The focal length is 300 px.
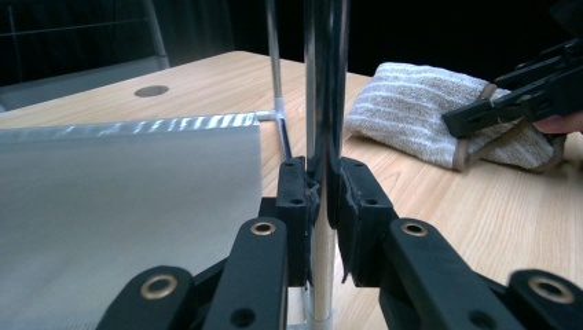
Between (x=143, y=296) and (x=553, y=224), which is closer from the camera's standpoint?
(x=143, y=296)

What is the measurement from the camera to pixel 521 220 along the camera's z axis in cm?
21.4

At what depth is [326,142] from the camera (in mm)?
85

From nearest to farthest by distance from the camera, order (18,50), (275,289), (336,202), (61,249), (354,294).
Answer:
(275,289) < (336,202) < (354,294) < (61,249) < (18,50)

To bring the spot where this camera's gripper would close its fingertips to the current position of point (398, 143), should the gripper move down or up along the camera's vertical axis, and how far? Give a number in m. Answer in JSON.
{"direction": "up", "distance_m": 0.029}

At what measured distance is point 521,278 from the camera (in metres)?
0.06

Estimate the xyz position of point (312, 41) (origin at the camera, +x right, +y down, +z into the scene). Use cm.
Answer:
(0.5, -3.0, 7.3)

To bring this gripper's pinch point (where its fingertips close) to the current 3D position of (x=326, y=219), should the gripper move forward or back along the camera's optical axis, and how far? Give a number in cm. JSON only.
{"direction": "back", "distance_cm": 1.8}

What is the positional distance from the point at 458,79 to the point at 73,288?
332 mm

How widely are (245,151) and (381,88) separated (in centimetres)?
15.3

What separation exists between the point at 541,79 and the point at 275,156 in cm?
23.5

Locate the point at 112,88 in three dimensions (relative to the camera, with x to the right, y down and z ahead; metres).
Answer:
(-0.287, -0.123, 0.472)

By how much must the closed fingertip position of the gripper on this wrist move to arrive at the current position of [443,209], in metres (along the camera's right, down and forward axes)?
(0.105, 0.026, 0.112)

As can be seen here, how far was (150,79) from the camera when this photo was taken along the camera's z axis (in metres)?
0.51

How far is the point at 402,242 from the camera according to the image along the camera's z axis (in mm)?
67

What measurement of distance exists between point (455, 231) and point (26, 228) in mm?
310

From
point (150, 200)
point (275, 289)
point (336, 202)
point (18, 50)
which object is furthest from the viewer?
point (18, 50)

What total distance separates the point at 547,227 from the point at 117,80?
1797mm

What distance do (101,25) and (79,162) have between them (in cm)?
162.0

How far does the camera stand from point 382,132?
295 millimetres

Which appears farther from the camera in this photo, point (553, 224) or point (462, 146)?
point (462, 146)

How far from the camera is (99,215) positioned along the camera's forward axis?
0.23 metres

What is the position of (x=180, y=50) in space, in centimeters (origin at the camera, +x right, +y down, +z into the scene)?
(-75.7, -78.6, 202.3)

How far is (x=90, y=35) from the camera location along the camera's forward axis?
1.52 metres

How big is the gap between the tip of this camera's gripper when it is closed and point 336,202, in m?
0.02

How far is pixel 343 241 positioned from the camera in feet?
0.30

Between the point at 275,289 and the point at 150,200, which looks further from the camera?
the point at 150,200
